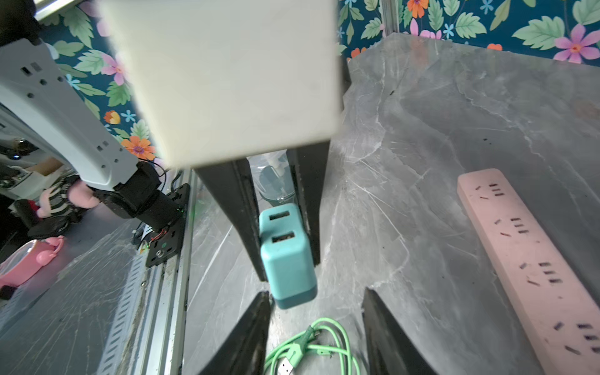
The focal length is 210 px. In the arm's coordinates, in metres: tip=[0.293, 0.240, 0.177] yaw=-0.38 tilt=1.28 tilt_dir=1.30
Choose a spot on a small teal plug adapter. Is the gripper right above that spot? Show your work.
Small teal plug adapter: at (288, 263)
Where the gripper would land: (367, 362)
Error right in the picture ≈ -0.010 m
Error up in the picture ≈ 0.017 m
Picture right, in the arm's axes = (cos(yaw), sin(yaw)) = (cos(-0.38), sin(-0.38)) = (0.929, -0.371)
Picture up, in the arm's axes = (-sin(yaw), cos(yaw)) = (0.371, 0.929)
Move = error right * picture right + error up * picture up = -0.010 * (0.929, -0.371) + 0.017 * (0.371, 0.929) = (-0.003, 0.020) m
New position = tip + move = (0.293, 0.240) + (-0.003, 0.020) = (0.290, 0.260) m
Length of the move = sqrt((-0.003)^2 + 0.020^2) = 0.02022 m
Lined up (within 0.02 m)? 0.02022 >= 0.02, so no
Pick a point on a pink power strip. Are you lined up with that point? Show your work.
Pink power strip: at (532, 269)
Where the gripper would land: (367, 362)
Error right in the picture ≈ 0.156 m
Error up in the picture ≈ 0.051 m
Picture right, in the arm's axes = (cos(yaw), sin(yaw)) = (cos(-0.38), sin(-0.38)) = (0.929, -0.371)
Picture up, in the arm's axes = (-sin(yaw), cos(yaw)) = (0.371, 0.929)
Move = error right * picture right + error up * picture up = 0.156 * (0.929, -0.371) + 0.051 * (0.371, 0.929) = (0.164, -0.010) m
New position = tip + move = (0.293, 0.240) + (0.164, -0.010) = (0.457, 0.230) m
Length of the move = sqrt(0.164^2 + (-0.010)^2) = 0.164 m
Lined up (within 0.02 m)? 0.164 >= 0.02, so no
